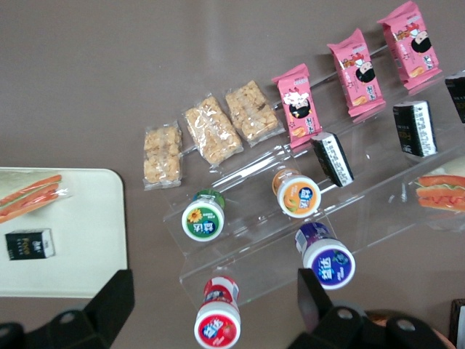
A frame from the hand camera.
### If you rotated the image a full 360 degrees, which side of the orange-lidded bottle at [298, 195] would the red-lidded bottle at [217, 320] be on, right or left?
left

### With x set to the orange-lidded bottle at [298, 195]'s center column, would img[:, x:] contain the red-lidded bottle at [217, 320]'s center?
no

